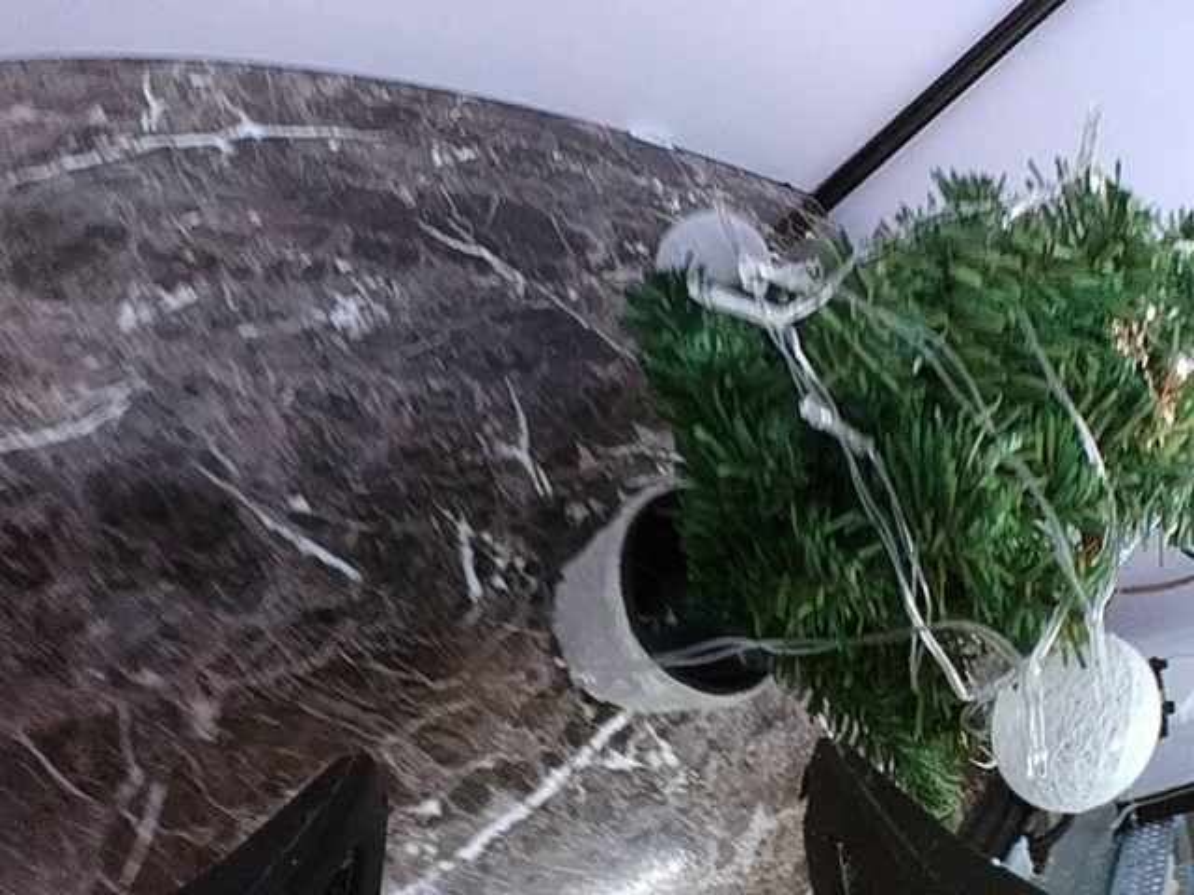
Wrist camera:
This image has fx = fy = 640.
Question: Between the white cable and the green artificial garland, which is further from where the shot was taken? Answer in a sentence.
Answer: Between the green artificial garland and the white cable, the greater distance from the camera belongs to the green artificial garland.

